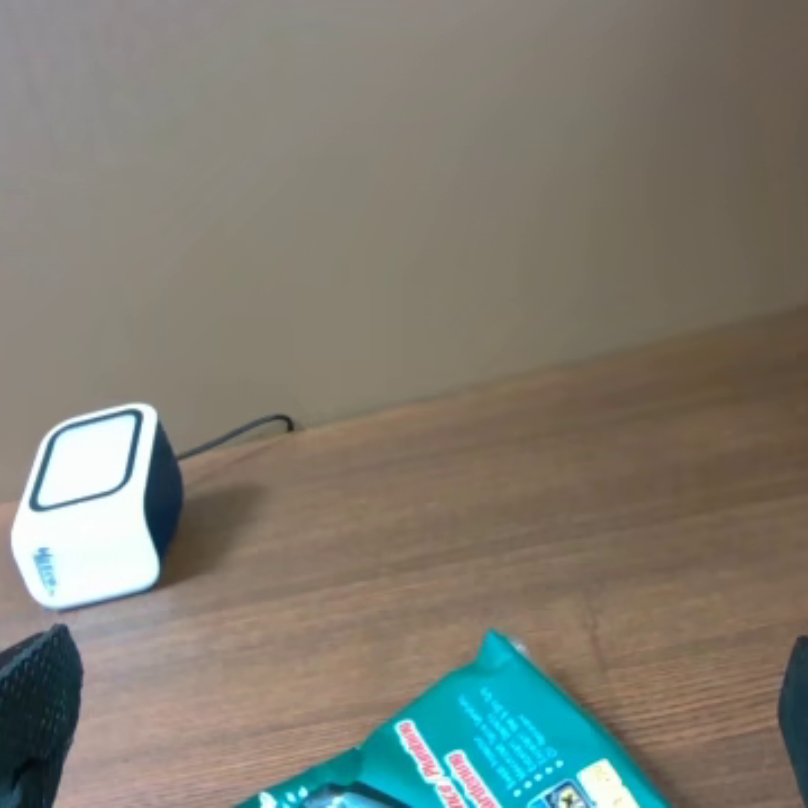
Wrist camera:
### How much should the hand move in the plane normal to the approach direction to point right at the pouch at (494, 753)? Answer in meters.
0.023 m to the right, 0.156 m down

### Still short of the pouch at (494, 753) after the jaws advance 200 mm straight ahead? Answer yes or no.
No

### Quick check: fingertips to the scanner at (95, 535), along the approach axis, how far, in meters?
0.303 m

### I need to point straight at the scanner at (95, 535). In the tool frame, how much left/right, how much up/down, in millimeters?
211 mm to the left, 192 mm down

